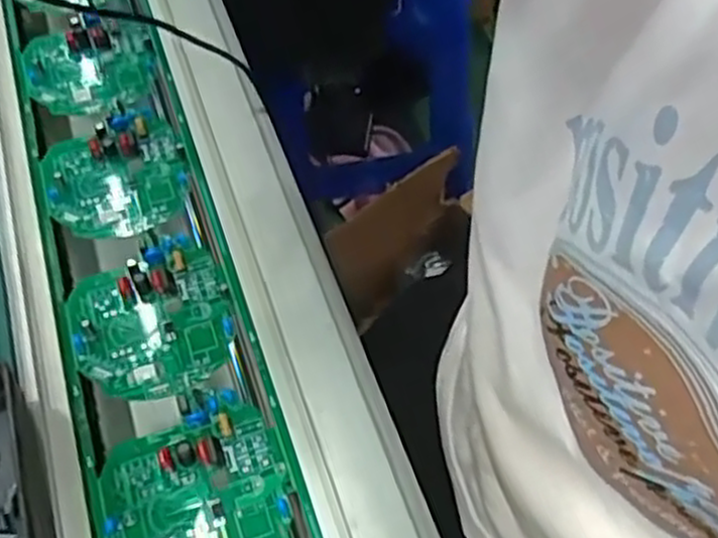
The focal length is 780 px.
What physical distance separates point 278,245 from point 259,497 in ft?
0.493

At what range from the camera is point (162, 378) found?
1.321 ft

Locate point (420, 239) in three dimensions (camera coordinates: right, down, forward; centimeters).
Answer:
(9.2, -4.5, 116.8)

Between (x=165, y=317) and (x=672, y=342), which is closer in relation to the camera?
(x=672, y=342)

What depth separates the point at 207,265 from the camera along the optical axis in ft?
1.445

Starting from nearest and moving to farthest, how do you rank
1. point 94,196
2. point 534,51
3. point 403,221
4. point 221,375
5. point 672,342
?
point 672,342 < point 534,51 < point 221,375 < point 94,196 < point 403,221

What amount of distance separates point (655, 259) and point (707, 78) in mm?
61

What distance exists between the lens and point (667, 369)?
0.273 metres

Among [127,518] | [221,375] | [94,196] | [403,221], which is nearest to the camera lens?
[127,518]

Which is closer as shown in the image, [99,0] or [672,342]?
[672,342]

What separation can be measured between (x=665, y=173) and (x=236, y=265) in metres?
0.249

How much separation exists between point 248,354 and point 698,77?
0.264m

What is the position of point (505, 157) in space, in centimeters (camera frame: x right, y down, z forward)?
(6.5, -4.9, 33.9)

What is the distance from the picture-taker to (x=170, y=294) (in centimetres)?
43.0

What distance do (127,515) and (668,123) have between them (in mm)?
285

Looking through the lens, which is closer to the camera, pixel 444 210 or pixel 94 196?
pixel 94 196

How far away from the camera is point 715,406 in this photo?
0.256m

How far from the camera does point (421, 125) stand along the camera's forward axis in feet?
5.051

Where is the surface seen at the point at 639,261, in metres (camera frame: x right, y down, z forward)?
(0.097, -0.003, 0.263)

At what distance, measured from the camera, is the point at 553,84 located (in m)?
0.310

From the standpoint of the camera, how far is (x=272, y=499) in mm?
368

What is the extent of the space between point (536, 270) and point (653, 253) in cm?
9.1

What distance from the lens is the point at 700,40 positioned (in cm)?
23.1
